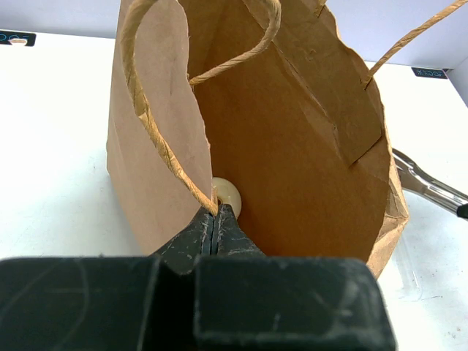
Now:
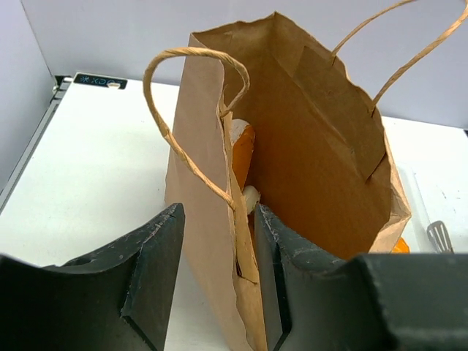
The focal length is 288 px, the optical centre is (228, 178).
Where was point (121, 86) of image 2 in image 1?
[29, 42]
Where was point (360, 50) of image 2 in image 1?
out of view
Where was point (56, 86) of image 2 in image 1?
out of view
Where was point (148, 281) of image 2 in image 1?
on the gripper
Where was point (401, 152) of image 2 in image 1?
hidden
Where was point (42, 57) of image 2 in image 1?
out of view
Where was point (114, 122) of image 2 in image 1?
[27, 90]
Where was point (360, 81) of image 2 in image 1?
hidden
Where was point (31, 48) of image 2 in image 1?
out of view
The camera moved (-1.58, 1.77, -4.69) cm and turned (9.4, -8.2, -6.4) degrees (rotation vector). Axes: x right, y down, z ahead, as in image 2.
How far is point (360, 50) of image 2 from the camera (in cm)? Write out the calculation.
Same point in image 1: out of view, so can't triangulate
Estimated depth ≈ 59.4 cm
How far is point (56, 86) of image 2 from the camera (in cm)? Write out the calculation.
Same point in image 1: out of view, so can't triangulate
Estimated depth ≈ 64.6 cm
